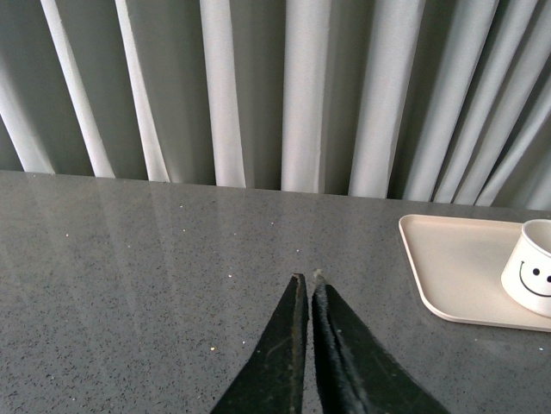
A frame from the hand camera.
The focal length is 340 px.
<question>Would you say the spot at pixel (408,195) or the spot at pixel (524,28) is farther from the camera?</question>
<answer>I think the spot at pixel (408,195).</answer>
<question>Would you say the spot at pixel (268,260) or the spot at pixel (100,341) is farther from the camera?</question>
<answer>I think the spot at pixel (268,260).</answer>
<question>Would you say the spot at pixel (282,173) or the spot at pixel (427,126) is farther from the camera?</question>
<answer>I think the spot at pixel (282,173).</answer>
